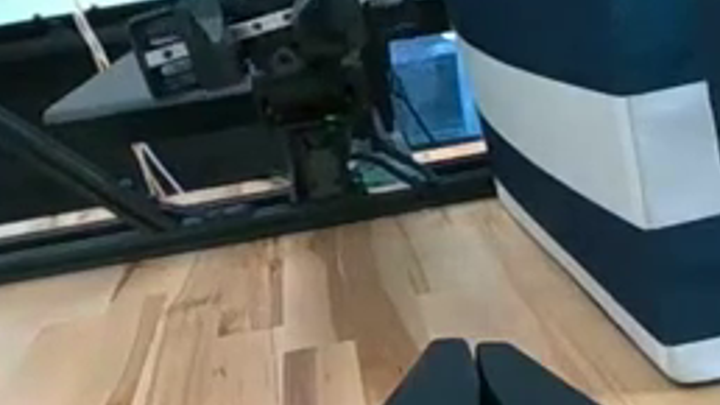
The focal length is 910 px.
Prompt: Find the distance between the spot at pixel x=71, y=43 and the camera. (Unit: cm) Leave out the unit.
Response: 338.5

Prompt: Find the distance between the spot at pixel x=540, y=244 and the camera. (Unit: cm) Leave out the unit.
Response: 65.8

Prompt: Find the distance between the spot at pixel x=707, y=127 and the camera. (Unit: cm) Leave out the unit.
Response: 39.5

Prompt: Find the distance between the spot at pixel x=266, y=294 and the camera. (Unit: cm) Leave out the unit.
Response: 65.6

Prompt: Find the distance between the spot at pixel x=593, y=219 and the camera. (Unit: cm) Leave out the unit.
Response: 47.8

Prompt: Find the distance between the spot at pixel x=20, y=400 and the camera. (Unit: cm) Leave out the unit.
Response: 55.8

